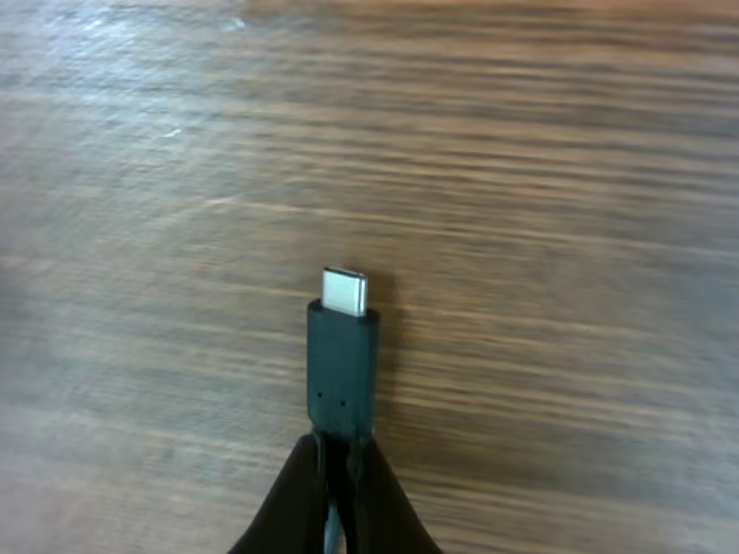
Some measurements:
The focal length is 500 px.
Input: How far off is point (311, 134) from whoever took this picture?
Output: Its depth is about 7.9 cm.
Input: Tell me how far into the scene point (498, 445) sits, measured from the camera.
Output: Estimated at 9.2 cm.
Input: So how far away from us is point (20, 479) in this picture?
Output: About 10.6 cm.
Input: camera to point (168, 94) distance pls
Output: 8.0 cm.
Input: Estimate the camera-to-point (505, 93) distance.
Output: 7.5 cm.
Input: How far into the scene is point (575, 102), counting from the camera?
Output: Estimated at 7.5 cm.
